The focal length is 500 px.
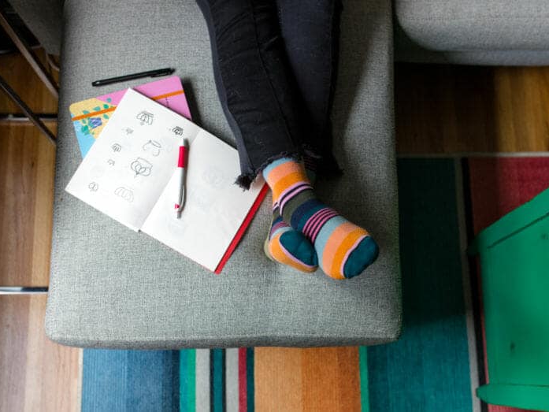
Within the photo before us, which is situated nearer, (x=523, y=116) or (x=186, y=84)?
(x=186, y=84)

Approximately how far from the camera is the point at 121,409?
118cm

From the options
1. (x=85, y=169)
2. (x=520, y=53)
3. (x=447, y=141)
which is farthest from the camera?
(x=447, y=141)

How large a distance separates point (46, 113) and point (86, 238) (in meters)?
0.61

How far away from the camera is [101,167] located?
0.89 m

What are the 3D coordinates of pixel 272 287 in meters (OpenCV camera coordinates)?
(0.00, 0.14, 0.86)

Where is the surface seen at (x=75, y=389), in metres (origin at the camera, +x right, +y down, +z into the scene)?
(-0.47, 0.44, 1.20)

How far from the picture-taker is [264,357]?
121cm

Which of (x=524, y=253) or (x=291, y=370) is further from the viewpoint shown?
(x=291, y=370)

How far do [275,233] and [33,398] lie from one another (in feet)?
2.65

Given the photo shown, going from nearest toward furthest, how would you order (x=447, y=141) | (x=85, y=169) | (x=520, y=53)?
(x=85, y=169), (x=520, y=53), (x=447, y=141)

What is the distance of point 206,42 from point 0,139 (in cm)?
71

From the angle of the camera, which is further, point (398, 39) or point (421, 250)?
point (421, 250)

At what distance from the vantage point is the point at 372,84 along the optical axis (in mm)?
946

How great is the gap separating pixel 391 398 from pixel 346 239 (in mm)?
627

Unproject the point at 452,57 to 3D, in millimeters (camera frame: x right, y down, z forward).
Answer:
(402, -335, 1133)

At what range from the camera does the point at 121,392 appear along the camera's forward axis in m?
1.19

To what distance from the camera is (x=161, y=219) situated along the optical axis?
0.87m

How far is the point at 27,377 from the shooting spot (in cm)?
121

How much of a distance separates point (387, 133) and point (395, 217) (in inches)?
6.2

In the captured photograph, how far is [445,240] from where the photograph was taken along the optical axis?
1.28 m

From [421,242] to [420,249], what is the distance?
18 millimetres

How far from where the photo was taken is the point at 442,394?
121cm
